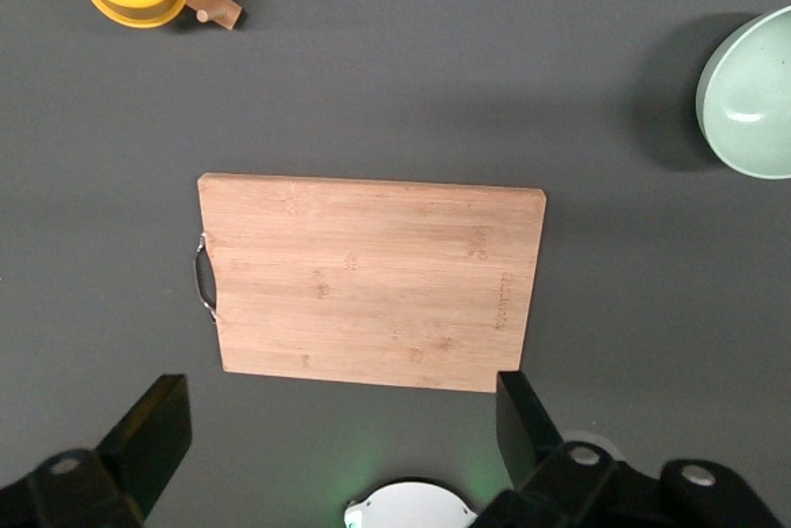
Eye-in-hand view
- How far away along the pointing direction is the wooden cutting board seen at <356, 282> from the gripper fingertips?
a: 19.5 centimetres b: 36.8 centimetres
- b: 36.8 centimetres
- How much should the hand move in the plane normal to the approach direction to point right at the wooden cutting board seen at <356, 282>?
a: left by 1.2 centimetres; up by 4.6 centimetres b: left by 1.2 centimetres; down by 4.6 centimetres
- b: left by 1.2 centimetres; down by 4.6 centimetres
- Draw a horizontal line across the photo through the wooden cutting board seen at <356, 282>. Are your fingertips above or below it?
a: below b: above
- a: below
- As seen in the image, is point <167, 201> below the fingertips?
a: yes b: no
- b: no
